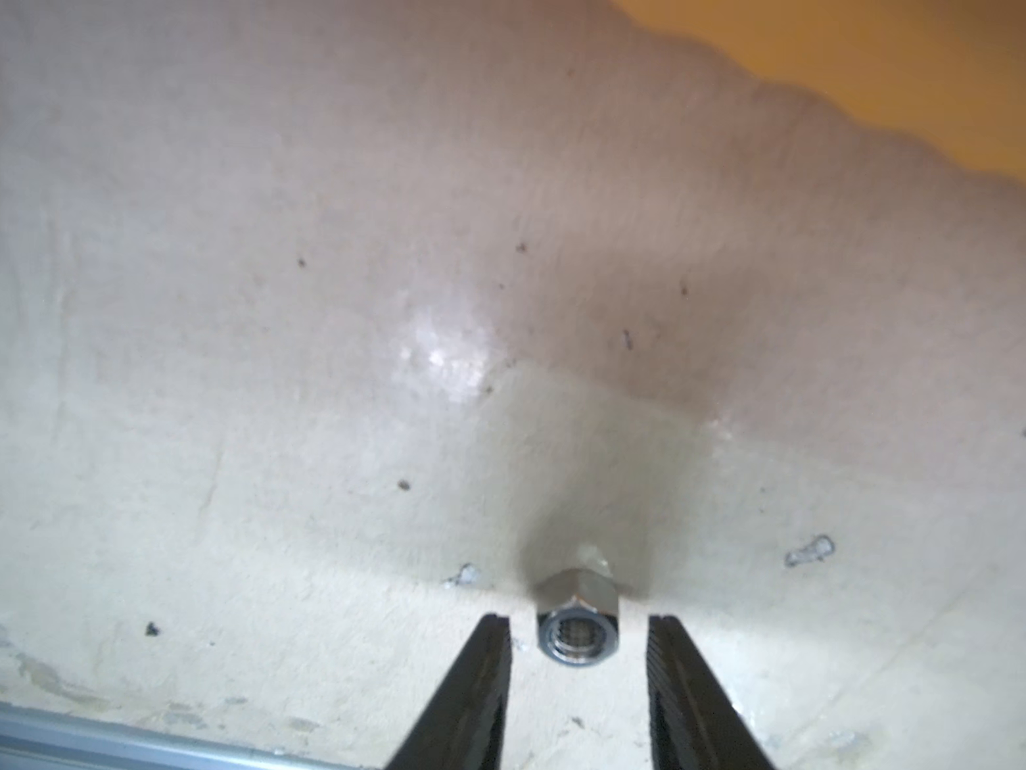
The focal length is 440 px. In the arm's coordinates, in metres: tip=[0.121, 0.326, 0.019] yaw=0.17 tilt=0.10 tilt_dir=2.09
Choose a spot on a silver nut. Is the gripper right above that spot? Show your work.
Silver nut: at (580, 603)
Spot straight below the gripper: (581, 624)
Error right in the image ≈ -0.001 m
Error up in the image ≈ 0.006 m
Image right, in the arm's axes = (cos(yaw), sin(yaw)) = (cos(0.17), sin(0.17)) = (0.986, 0.169)
Image up, in the arm's axes = (-sin(yaw), cos(yaw)) = (-0.169, 0.986)
Move = error right · image right + error up · image up = -0.001 · (0.986, 0.169) + 0.006 · (-0.169, 0.986) = (-0.002, 0.006) m
Target = tip + move = (0.121, 0.326) + (-0.002, 0.006) = (0.119, 0.332) m
Length of the move = √((-0.002)² + 0.006²) = 0.006 m
Lined up (within 0.02 m)? 0.006 < 0.02, so yes
